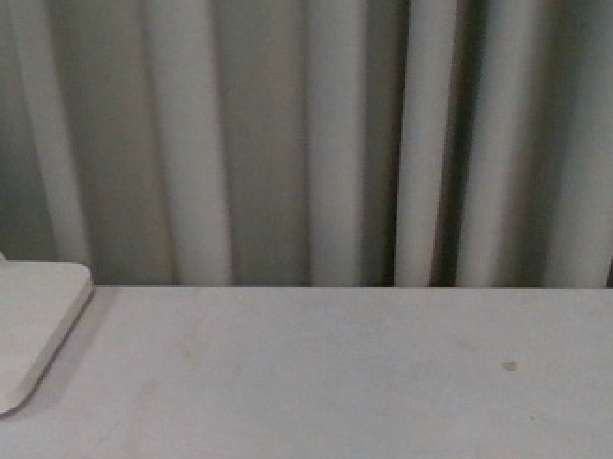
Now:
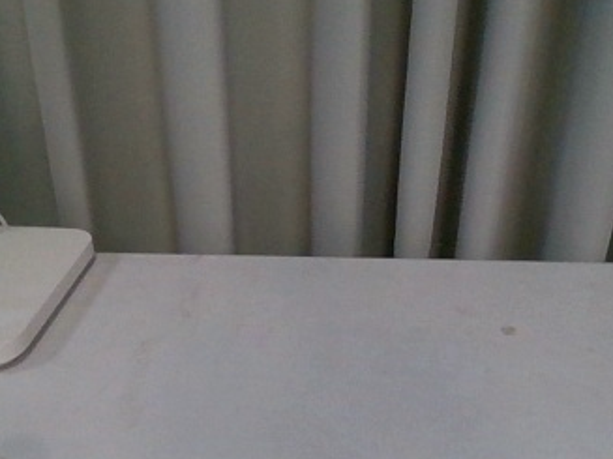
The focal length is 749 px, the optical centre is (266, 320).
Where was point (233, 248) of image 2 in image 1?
[232, 278]
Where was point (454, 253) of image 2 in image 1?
[455, 279]
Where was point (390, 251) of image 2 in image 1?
[390, 277]
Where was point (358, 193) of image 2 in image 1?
[357, 220]
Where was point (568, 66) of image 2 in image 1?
[567, 91]
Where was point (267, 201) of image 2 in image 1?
[265, 227]
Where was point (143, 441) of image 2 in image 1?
out of view
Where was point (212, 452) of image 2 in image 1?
out of view
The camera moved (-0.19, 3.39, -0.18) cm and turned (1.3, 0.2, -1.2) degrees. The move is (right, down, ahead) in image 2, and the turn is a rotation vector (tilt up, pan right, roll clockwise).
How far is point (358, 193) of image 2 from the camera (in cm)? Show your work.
In image 1: (357, 220)
Lens distortion: small
Without the rotation = (357, 220) rotated by (-1.3, -0.2, 1.2) degrees = (356, 239)
Parallax in y = 239 − 193 = 46 px
Pixels from centre = 239 − 320 = -81 px
Depth = (focal length × move down − pixels from centre × move ahead) ÷ parallax = (749 × 3.39 − (-81) × (-0.18)) ÷ 46 = (2539.11 − 14.58) ÷ 46 = 2524.53 ÷ 46 = 54.9 cm
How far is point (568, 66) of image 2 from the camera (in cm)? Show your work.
In image 1: (567, 91)
Lens distortion: small
Without the rotation = (567, 91) rotated by (-1.3, -0.2, 1.2) degrees = (567, 116)
Parallax in y = 116 − 66 = 50 px
Pixels from centre = 116 − 320 = -204 px
Depth = (focal length × move down − pixels from centre × move ahead) ÷ parallax = (749 × 3.39 − (-204) × (-0.18)) ÷ 50 = (2539.11 − 36.72) ÷ 50 = 2502.39 ÷ 50 = 50.0 cm
